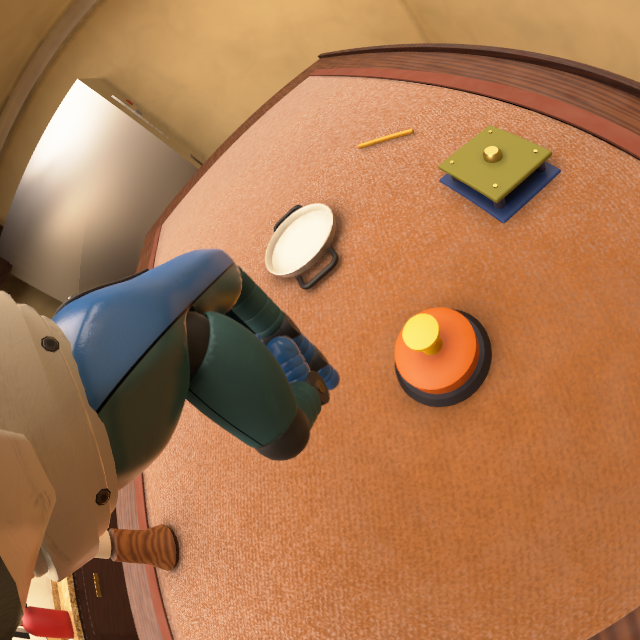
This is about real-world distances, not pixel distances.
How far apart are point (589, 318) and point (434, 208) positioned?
10.10 inches

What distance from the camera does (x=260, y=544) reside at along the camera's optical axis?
335 millimetres

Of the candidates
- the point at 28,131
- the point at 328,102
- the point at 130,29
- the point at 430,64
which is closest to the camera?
the point at 430,64

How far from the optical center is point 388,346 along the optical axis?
0.356 m

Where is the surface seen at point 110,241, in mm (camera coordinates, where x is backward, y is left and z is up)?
(-2343, 1951, 731)

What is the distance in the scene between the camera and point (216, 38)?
1.868 metres

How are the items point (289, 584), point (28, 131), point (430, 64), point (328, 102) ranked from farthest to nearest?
point (28, 131) → point (328, 102) → point (430, 64) → point (289, 584)

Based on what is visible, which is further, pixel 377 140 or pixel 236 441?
pixel 377 140

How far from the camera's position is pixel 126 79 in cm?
181.9

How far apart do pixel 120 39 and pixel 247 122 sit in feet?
6.575

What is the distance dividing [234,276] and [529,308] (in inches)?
11.45

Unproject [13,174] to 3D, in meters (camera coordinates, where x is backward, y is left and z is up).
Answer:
(-1.807, 3.226, 1.531)

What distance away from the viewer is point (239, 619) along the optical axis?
0.945 ft

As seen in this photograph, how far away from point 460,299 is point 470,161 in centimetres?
20.0

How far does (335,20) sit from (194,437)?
3549mm

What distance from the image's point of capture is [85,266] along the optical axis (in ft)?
7.804

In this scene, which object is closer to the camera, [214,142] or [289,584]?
[289,584]

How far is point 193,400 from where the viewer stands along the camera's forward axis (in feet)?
0.272

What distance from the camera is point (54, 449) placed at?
31mm

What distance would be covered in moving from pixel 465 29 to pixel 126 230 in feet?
12.257

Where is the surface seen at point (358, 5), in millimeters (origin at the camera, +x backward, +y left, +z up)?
(-1926, -389, 3178)

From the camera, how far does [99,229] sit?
222.0 centimetres

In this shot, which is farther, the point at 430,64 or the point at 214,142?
the point at 214,142
